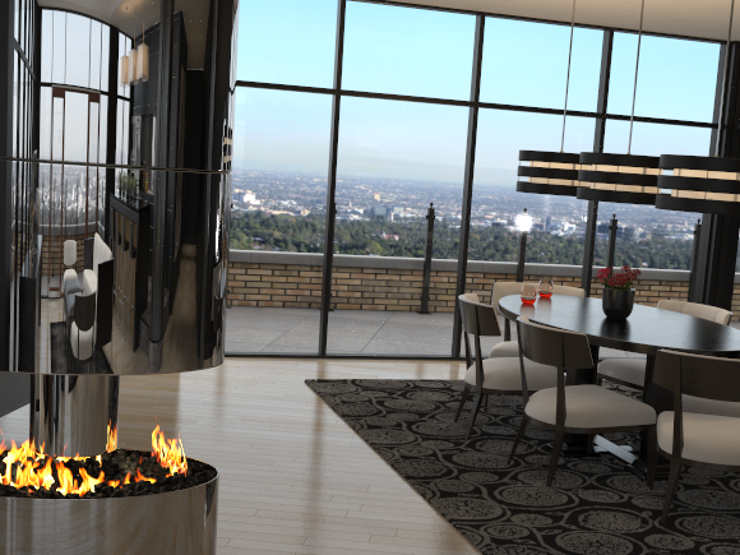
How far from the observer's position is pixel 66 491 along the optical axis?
11.1 ft

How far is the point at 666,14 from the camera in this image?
8.12 metres

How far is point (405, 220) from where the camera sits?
8836 millimetres

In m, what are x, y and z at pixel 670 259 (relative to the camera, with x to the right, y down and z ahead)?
(2.55, -0.15, 9.45)

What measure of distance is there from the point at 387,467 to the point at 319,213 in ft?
10.8

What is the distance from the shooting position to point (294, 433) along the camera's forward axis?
635cm

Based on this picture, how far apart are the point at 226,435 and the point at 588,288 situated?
160 inches

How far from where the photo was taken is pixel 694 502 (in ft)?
17.6

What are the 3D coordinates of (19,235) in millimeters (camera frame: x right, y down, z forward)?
(-961, -113, 3182)

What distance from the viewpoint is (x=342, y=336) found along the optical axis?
347 inches

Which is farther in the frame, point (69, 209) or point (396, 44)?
point (396, 44)

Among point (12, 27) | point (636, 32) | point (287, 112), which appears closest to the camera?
point (12, 27)

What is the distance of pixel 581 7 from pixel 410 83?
4.70 ft

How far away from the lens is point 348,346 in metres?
8.85

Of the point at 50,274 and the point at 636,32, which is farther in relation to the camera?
the point at 636,32

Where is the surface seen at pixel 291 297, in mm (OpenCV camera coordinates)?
(-596, 160, 8689)

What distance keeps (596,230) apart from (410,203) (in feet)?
5.32

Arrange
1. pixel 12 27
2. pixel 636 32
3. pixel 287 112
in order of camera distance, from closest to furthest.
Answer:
1. pixel 12 27
2. pixel 287 112
3. pixel 636 32

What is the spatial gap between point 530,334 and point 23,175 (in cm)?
303

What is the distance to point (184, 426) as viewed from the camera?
6.36 m

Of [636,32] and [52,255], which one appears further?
[636,32]

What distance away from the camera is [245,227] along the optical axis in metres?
8.54

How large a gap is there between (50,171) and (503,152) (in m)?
6.16
